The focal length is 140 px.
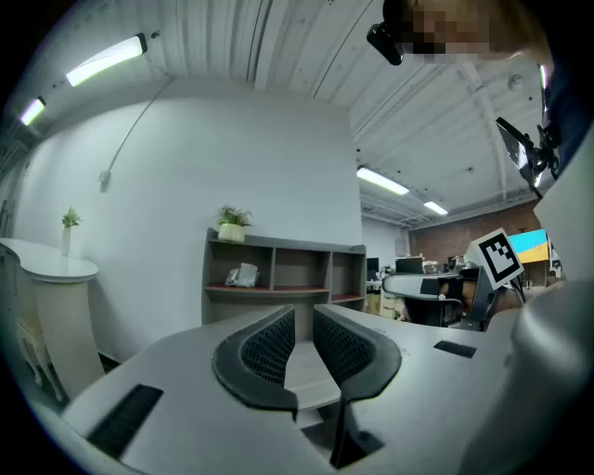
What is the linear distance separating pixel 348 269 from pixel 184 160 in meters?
1.303

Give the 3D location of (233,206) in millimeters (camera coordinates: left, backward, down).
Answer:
(381, -745, -174)

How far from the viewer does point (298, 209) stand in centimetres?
87.1

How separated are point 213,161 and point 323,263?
0.932m

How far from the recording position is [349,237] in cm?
96.4

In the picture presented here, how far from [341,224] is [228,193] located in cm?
75.3

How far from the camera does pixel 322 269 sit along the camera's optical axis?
80.5 centimetres

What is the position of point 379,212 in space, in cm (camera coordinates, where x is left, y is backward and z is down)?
(-252.8, -412.7, -77.0)

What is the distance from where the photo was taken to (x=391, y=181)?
6.236 feet

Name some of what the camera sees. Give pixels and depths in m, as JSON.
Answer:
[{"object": "tissue pack", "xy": [243, 276], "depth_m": 0.620}]

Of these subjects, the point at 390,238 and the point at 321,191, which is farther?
the point at 390,238

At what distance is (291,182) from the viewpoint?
888 millimetres

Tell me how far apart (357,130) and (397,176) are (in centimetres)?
147.3

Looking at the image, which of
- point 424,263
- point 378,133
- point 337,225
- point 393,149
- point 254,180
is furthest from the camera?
point 424,263

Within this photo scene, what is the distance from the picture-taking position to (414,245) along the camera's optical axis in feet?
14.378

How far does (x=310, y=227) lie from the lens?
87.8 cm

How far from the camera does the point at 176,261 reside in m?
0.598

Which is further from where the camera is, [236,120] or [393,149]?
[393,149]
